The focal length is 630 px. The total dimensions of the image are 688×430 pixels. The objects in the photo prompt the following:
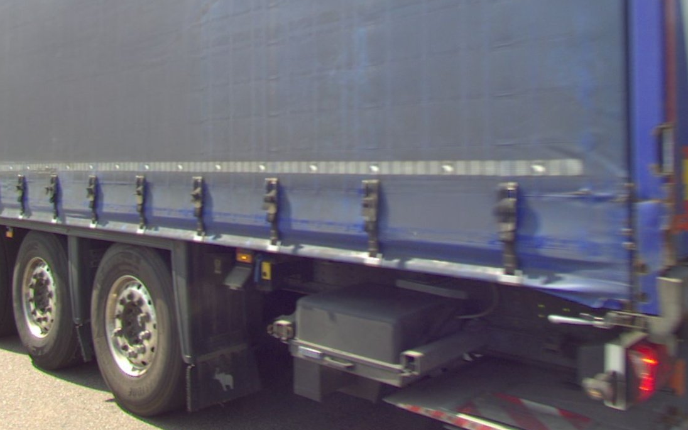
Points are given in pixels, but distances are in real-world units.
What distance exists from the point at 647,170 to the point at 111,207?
2.87m

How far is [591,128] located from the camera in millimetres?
1928

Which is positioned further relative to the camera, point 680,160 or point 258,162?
point 258,162

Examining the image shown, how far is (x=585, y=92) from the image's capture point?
1.93 metres

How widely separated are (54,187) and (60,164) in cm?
16

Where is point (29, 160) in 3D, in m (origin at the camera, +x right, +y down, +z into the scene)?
(-2.31, -0.39, 4.44)

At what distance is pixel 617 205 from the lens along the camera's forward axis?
6.26ft

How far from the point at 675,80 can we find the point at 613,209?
0.39m

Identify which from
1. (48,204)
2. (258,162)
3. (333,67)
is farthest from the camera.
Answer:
(48,204)

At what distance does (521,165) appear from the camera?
2.06 meters

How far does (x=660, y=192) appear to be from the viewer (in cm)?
182

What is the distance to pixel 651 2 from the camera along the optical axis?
1.79m

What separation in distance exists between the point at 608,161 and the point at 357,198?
0.96 m

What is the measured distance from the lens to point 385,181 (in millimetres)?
2406

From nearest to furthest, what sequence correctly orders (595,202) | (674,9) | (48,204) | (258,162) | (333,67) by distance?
(674,9) → (595,202) → (333,67) → (258,162) → (48,204)

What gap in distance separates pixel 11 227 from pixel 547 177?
4354mm

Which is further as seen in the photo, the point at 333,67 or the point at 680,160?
the point at 333,67

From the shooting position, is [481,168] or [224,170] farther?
[224,170]

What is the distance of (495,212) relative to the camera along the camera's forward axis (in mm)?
2121

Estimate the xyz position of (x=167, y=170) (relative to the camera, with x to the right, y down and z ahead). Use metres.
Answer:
(-0.95, -0.24, 3.31)

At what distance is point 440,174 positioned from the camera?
88.8 inches

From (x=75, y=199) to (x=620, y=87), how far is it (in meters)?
3.30

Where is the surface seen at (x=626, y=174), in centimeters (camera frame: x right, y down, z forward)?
(81, -12, 187)
